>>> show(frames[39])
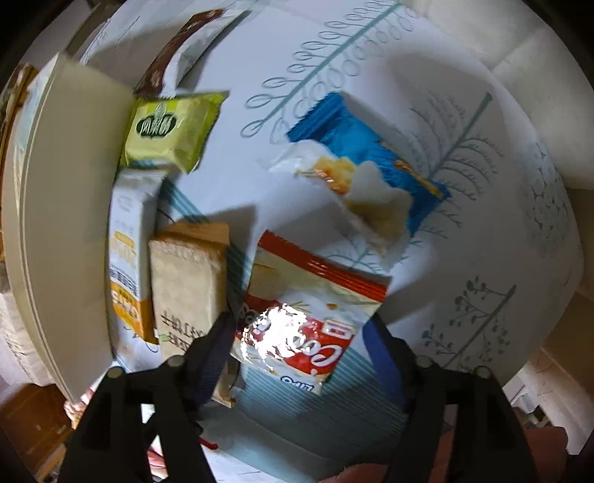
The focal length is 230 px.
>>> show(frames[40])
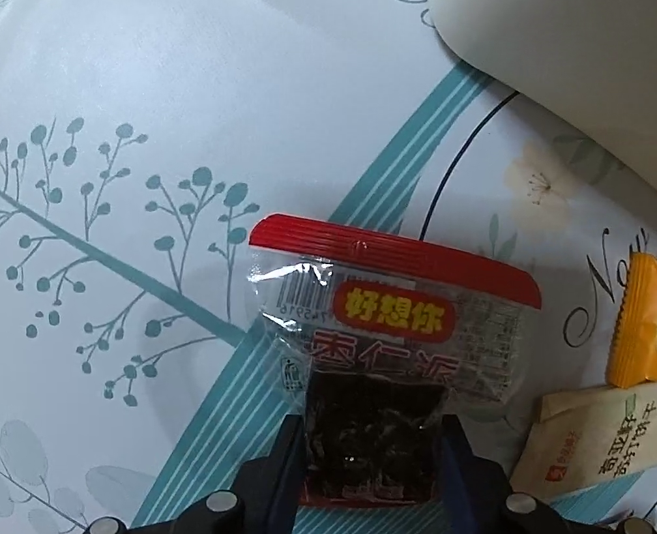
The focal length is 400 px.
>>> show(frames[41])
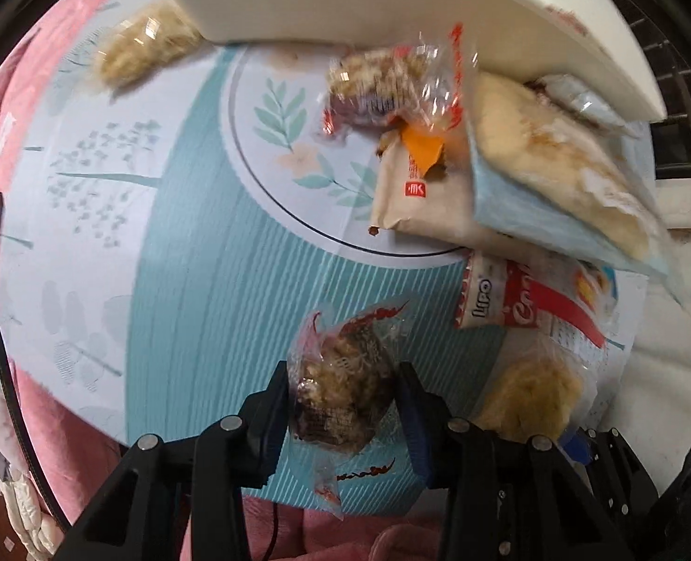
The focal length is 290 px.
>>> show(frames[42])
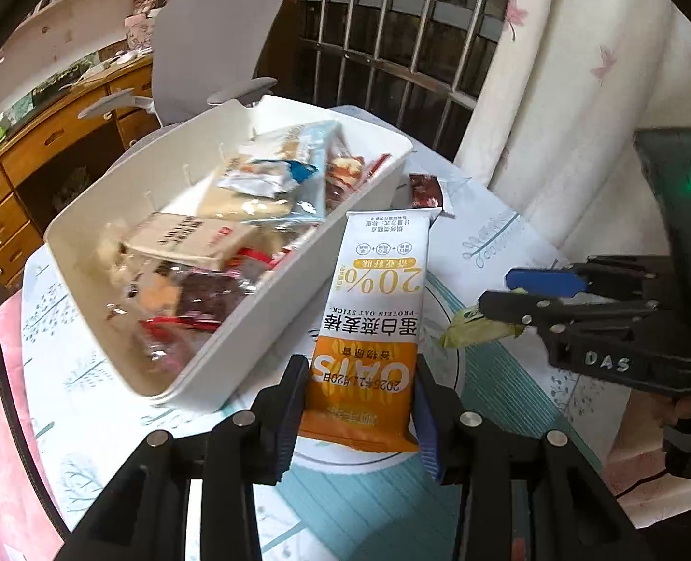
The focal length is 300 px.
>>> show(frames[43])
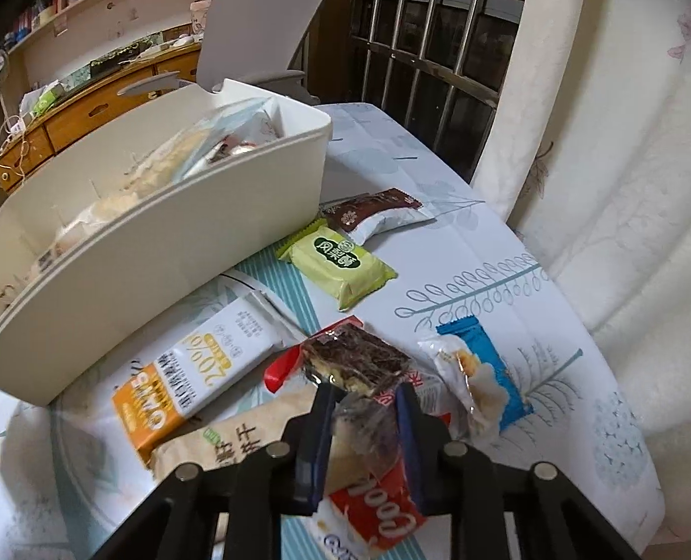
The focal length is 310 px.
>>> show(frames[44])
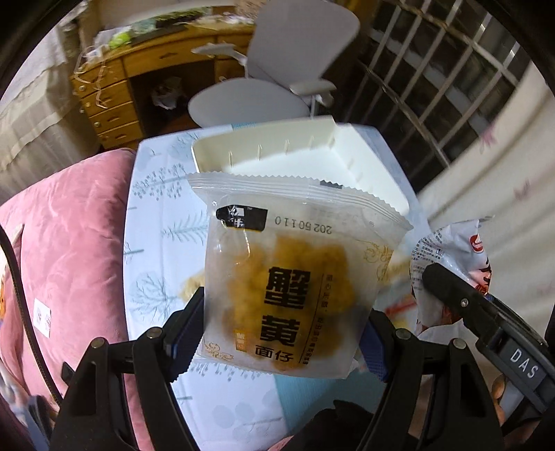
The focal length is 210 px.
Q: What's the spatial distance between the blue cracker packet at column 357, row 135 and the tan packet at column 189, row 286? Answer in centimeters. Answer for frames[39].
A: 12.2 centimeters.
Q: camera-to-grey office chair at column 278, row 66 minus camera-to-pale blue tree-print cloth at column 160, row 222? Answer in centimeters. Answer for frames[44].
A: 39.6 centimeters.
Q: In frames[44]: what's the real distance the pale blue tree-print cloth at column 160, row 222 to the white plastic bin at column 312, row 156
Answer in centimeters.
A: 34.4 centimeters.
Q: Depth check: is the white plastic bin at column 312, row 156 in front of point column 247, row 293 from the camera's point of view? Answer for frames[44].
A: No.
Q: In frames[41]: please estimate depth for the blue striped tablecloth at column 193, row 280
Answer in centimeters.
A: 13.4 centimeters.
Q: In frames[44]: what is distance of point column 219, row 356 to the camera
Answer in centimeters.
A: 9.4 centimeters.
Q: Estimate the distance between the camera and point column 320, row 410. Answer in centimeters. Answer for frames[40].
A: 10.3 centimeters.
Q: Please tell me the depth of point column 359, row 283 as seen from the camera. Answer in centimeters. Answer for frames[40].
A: 9.9 centimeters.
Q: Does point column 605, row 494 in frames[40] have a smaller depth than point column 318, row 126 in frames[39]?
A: No.
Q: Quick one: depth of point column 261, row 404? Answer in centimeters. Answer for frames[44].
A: 25.1 centimeters.
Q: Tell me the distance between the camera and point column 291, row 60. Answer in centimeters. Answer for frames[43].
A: 61.5 centimeters.
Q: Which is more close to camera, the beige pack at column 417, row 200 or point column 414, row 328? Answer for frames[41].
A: The beige pack at column 417, row 200.
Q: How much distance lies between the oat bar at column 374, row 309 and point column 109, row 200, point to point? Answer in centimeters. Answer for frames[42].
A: 30.5 centimeters.
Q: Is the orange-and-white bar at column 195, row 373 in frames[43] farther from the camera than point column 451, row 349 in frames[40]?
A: Yes.
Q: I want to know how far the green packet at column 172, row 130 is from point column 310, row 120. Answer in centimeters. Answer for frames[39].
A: 8.5 centimeters.
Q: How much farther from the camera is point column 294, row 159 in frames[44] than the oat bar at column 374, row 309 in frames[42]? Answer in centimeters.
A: 31.6 centimeters.
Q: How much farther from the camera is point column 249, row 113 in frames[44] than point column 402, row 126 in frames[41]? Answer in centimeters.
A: 64.8 centimeters.
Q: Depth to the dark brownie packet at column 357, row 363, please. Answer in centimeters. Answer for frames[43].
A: 14.7 centimeters.
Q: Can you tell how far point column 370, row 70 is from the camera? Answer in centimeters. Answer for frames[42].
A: 62.7 centimeters.
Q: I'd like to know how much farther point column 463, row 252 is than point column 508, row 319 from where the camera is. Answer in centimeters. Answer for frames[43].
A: 4.1 centimeters.
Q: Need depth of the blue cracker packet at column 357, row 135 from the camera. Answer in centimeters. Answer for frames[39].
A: 9.4 centimeters.
